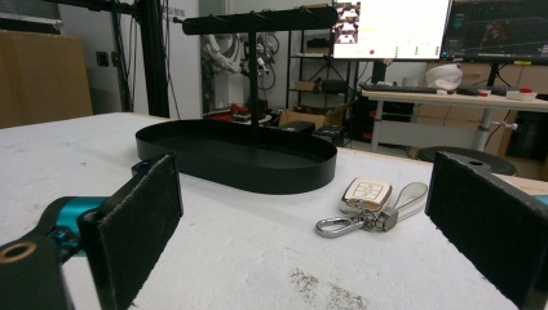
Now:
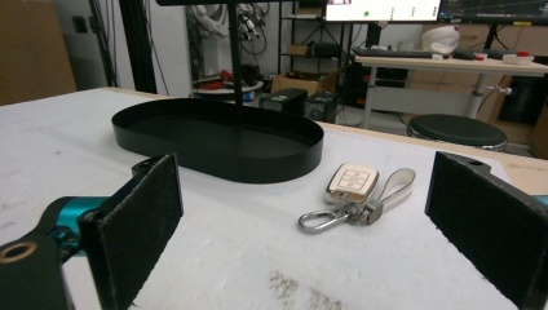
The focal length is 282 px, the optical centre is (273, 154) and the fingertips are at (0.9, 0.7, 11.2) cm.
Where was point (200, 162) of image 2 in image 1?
[219, 173]
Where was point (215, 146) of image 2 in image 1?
[232, 162]
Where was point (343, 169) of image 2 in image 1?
[357, 182]
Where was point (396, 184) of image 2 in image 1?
[409, 197]
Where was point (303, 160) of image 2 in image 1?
[317, 174]
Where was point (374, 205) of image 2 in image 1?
[389, 212]
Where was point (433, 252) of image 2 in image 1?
[450, 257]
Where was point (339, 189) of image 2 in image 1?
[354, 198]
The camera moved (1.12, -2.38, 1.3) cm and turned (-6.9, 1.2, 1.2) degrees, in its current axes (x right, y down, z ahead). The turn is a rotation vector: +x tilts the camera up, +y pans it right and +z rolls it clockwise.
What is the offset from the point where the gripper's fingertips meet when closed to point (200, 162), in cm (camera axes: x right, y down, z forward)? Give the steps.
In image 1: (219, 173)
Lens distortion: small
Without the rotation = (219, 173) rotated by (6.9, -1.2, -1.2) degrees = (213, 140)
Disparity in y = 140 - 162 = -22 px
Pixels from centre = 140 - 154 = -14 px
Depth = (focal length * move down - pixels from centre * move ahead) / disparity = (282 * (-2.38) - (-14) * 1.3) / (-22) = (-671.16 - (-18.2)) / (-22) = -652.96 / (-22) = 29.7 cm
Right of the camera = (x - centre x) * depth / focal length = (200 - 273) * 29.7 / 282 = -7.7 cm
Down from the camera = (y - centre y) * depth / focal length = (162 - 154) * 29.7 / 282 = 0.8 cm
From the fingertips = (right, down, depth) - fingertips = (-7.7, 0.8, 29.7) - (0.9, 0.7, 11.2) = (-8.6, 0.1, 18.5) cm
If I closed now, would that point be between the fingertips? no
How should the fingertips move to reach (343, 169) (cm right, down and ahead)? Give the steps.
In image 1: (357, 182)
Lens distortion: small
Without the rotation = (357, 182) rotated by (6.9, -1.2, -1.2) degrees = (350, 146)
Disparity in y = 146 - 169 = -23 px
Pixels from centre = 146 - 154 = -8 px
Depth = (focal length * move down - pixels from centre * move ahead) / disparity = (282 * (-2.38) - (-8) * 1.3) / (-23) = (-671.16 - (-10.4)) / (-23) = -660.76 / (-23) = 28.7 cm
Right of the camera = (x - centre x) * depth / focal length = (343 - 273) * 28.7 / 282 = 7.1 cm
Down from the camera = (y - centre y) * depth / focal length = (169 - 154) * 28.7 / 282 = 1.5 cm
From the fingertips = (right, down, depth) - fingertips = (7.1, 1.5, 28.7) - (0.9, 0.7, 11.2) = (6.2, 0.8, 17.5) cm
If I closed now, would that point be between the fingertips? no
